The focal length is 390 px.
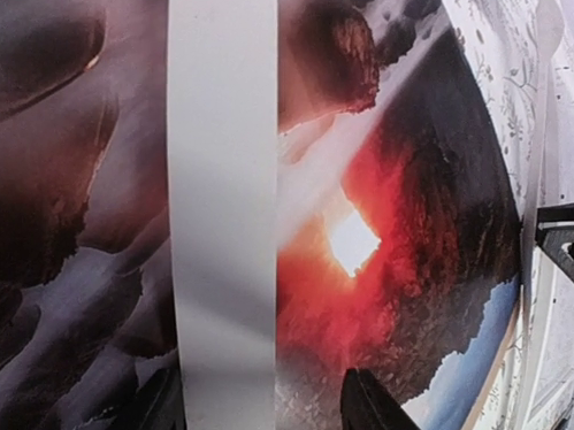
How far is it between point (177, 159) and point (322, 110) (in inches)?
2.22

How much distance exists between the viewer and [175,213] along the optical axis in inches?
3.81

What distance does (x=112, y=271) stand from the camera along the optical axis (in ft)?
0.29

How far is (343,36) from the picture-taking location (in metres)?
0.14

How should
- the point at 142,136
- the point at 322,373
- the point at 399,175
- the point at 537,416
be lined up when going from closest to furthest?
the point at 142,136 → the point at 322,373 → the point at 399,175 → the point at 537,416

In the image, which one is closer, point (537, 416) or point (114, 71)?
point (114, 71)

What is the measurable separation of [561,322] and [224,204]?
516 mm

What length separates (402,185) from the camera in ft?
0.53

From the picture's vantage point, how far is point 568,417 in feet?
2.06

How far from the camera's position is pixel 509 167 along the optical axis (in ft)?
0.82

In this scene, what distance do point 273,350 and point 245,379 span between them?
0.039ft

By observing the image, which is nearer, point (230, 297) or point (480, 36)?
point (230, 297)

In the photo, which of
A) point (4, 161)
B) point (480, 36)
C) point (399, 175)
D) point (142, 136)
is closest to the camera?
point (4, 161)

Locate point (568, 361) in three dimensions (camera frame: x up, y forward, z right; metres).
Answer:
(-0.247, 0.504, 0.464)

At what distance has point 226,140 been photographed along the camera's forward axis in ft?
0.33

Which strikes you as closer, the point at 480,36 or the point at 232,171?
the point at 232,171

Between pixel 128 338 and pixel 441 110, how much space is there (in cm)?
17.1

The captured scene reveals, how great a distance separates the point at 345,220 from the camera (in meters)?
0.14

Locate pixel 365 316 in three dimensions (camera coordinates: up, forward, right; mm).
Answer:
(-39, 147, 30)

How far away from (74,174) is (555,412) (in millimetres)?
724

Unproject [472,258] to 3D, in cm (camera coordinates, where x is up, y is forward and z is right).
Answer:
(-2.5, 20.6, 10.5)

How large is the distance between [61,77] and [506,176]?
0.871 ft

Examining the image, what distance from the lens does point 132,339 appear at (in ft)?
0.30
